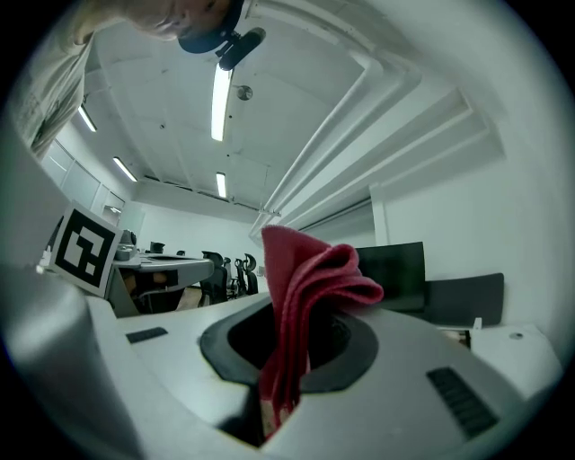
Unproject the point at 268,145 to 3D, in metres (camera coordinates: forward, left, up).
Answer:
(2.366, 0.428, 1.546)

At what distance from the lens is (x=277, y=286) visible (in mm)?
83

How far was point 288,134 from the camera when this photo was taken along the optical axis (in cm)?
209.8

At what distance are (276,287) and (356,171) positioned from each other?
1385 mm

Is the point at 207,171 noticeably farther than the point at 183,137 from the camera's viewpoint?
Yes

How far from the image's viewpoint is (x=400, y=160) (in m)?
0.792

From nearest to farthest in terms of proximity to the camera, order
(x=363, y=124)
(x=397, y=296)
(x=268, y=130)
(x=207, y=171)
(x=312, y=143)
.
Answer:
(x=397, y=296)
(x=363, y=124)
(x=312, y=143)
(x=268, y=130)
(x=207, y=171)

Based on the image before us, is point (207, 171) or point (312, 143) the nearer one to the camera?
point (312, 143)

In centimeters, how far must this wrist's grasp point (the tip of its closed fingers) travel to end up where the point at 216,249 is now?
478.4

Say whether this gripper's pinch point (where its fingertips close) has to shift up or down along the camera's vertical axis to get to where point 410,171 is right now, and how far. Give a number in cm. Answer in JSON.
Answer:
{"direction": "up", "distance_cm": 43.2}

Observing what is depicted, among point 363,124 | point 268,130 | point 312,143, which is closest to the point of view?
point 363,124

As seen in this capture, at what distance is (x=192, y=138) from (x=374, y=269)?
371.3 centimetres

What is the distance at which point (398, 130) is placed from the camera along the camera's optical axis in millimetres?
692

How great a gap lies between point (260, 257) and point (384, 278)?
4396 millimetres

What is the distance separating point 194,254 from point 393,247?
4.892m

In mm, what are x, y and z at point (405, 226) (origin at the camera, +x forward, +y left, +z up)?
(741, -760, -8)

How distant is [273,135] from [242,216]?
11.177ft

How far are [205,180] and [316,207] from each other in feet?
12.340

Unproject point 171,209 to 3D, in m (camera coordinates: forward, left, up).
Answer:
(3.858, 4.192, 0.559)

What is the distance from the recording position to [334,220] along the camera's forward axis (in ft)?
5.675

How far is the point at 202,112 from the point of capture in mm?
1745

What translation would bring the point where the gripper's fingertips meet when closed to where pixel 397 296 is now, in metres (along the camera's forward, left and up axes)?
(0.450, -0.568, -0.316)

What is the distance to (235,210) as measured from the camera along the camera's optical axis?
489.9cm

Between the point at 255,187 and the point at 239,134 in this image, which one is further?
the point at 255,187

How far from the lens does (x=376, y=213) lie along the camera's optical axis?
0.949m

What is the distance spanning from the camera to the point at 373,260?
0.674m

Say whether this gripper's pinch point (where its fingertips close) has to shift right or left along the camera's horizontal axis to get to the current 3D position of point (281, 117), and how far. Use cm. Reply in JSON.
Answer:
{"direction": "left", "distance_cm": 13.4}
